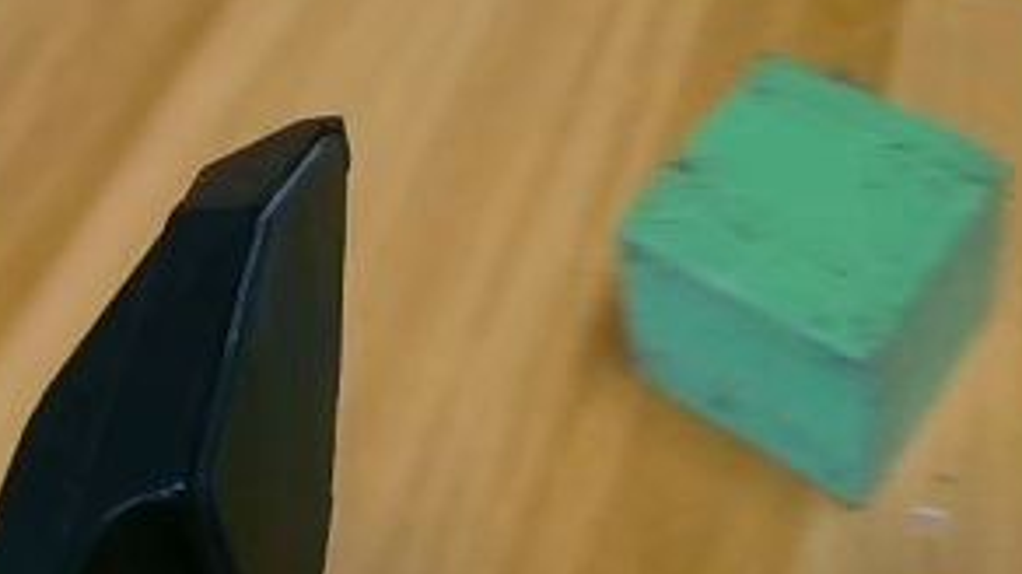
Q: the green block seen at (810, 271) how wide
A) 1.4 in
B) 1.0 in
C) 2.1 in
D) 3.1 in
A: C)
